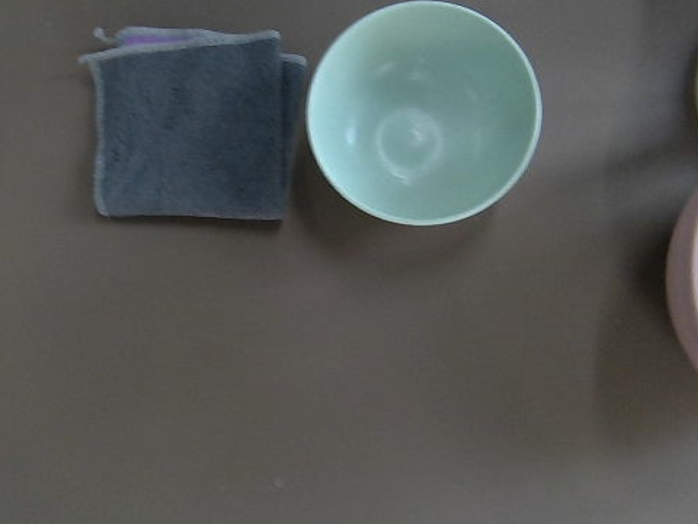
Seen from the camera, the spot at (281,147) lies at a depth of 44.6 centimetres.
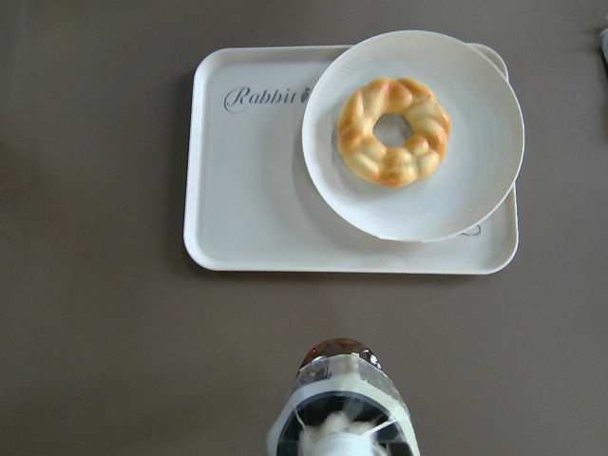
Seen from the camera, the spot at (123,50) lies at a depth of 46.9 centimetres.
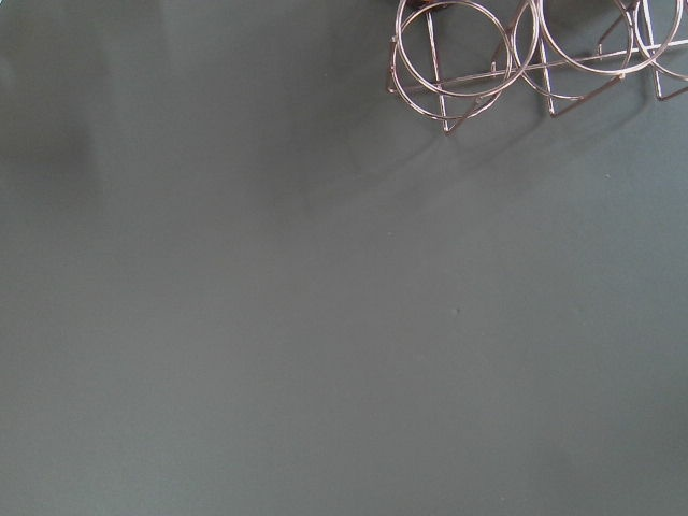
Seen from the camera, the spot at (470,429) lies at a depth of 43.7 centimetres.
